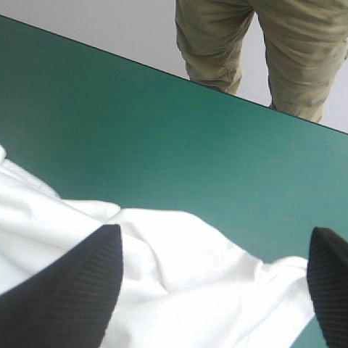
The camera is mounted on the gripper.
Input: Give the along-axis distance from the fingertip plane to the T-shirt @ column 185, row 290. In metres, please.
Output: 0.130 metres from the fingertips.
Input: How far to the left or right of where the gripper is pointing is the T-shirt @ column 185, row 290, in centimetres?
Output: 2.3 centimetres to the left to line up with the T-shirt @ column 185, row 290.
